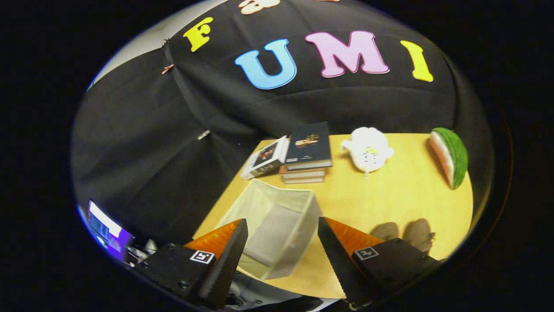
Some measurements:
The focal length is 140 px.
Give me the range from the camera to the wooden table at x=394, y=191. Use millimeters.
343 mm.
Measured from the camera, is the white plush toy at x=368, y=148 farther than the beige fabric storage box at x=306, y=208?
Yes.
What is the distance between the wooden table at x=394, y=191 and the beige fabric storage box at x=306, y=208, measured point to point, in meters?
0.329 m.
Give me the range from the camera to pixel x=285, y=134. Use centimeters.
89.7 cm.
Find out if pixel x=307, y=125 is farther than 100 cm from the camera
No.
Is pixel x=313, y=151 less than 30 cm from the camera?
No.
